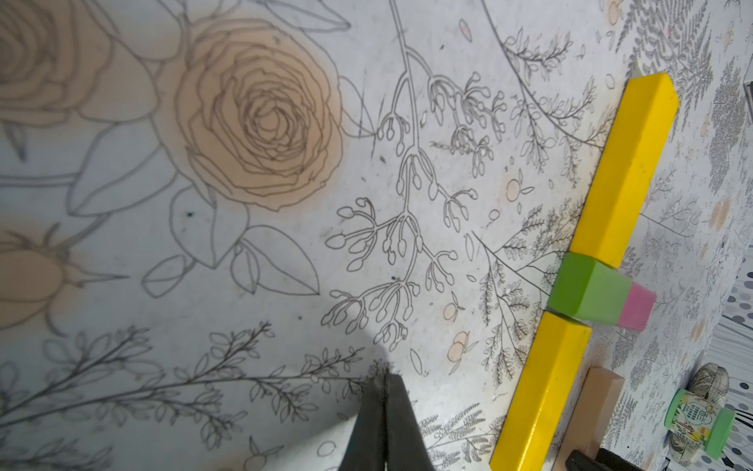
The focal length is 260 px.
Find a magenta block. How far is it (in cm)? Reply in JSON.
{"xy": [641, 298], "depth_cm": 18.0}
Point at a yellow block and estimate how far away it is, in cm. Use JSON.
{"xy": [563, 336], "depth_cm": 13.5}
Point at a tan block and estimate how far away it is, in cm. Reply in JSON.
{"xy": [602, 386], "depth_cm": 19.0}
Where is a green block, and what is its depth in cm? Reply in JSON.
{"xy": [592, 288], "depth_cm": 13.5}
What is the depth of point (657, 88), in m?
0.129
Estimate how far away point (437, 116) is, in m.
0.085
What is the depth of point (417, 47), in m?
0.077
